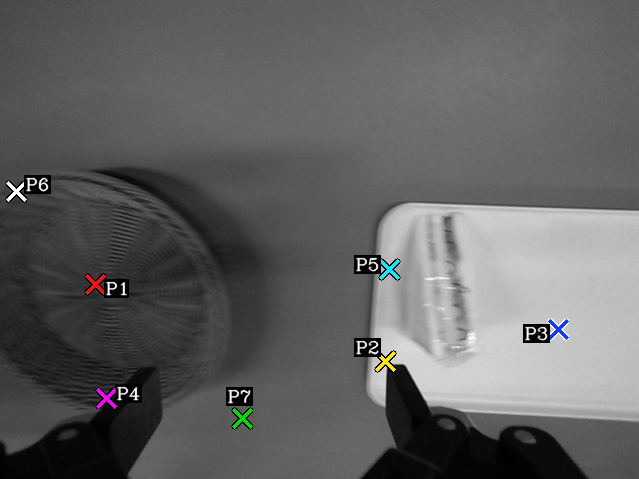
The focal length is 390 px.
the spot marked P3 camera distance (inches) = 17.4
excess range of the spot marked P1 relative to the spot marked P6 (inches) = 2.8
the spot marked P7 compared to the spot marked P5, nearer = spot marked P5
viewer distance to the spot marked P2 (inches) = 18.4
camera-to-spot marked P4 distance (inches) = 18.4
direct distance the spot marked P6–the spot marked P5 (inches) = 15.5
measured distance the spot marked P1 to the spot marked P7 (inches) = 10.0
